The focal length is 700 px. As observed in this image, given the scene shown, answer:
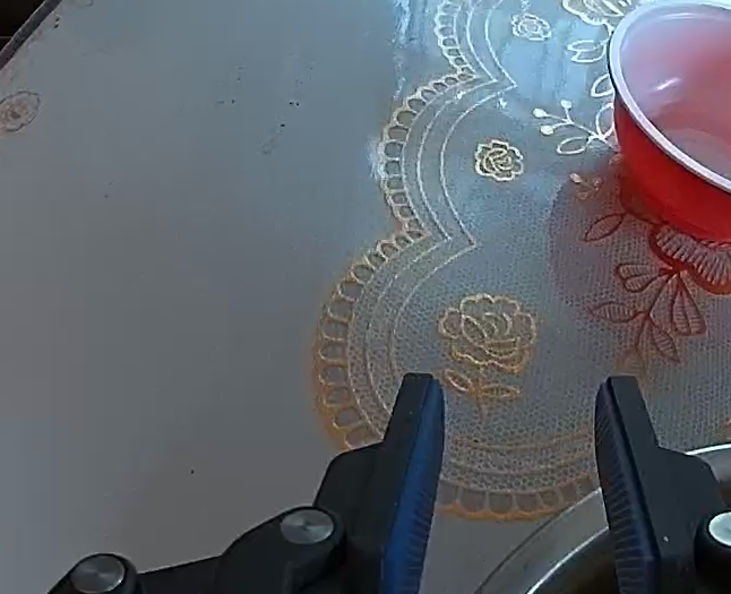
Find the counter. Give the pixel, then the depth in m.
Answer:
(126, 214), 0.255 m

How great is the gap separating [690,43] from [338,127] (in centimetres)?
15.4

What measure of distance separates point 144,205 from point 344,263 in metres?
0.082

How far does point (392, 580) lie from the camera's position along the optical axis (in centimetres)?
7.8

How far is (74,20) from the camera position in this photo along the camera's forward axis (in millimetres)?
315

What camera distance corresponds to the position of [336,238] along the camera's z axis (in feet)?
0.824

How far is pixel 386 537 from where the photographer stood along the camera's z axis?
0.082 metres

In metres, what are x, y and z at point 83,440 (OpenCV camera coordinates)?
(-0.093, 0.048, 0.211)

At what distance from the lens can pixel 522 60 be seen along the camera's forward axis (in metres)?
0.303

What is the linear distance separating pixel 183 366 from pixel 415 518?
0.485 feet

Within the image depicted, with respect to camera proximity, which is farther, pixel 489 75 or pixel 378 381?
pixel 489 75

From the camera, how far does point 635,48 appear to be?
0.244 metres

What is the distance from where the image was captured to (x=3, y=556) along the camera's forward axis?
0.625ft

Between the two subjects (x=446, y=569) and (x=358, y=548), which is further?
(x=446, y=569)

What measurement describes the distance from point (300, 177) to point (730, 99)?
19.0 cm

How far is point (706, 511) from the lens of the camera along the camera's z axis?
80 mm

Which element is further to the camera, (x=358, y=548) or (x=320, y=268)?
(x=320, y=268)

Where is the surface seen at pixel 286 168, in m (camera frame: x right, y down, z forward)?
(-0.031, -0.049, 0.267)
